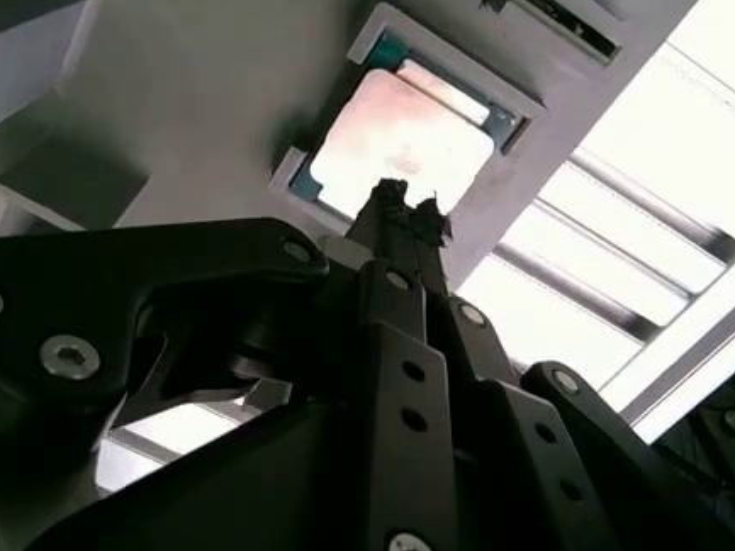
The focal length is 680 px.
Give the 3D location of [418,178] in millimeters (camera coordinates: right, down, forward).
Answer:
(15, -28, 199)

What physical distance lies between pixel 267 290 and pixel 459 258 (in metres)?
0.131

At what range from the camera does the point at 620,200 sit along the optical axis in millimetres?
225

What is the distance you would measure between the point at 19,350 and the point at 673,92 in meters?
0.197

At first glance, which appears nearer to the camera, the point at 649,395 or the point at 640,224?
the point at 640,224

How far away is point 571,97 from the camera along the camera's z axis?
0.655 ft

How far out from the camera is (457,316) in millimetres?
126

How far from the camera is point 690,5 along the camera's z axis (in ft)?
0.613

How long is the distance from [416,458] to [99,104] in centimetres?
17.1

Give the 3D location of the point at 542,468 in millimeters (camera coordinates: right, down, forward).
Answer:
(22, 24, 86)

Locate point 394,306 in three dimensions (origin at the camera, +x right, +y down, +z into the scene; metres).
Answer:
(0.004, 0.005, 0.113)

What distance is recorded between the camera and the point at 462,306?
132 millimetres

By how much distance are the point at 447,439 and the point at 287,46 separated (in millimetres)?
145

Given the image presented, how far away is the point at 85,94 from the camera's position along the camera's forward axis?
202 mm

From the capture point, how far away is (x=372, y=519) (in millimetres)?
65

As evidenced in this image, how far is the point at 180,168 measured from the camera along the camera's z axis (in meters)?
0.214

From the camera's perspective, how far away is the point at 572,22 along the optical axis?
0.172m

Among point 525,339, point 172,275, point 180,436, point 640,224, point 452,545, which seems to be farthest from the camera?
point 180,436

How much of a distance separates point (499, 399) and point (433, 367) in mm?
11

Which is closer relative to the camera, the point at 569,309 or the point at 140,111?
the point at 140,111

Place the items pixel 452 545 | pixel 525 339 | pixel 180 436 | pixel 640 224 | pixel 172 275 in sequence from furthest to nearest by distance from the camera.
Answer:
pixel 180 436
pixel 525 339
pixel 640 224
pixel 172 275
pixel 452 545

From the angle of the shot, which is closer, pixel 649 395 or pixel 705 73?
pixel 705 73

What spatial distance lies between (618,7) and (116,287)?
0.530 feet
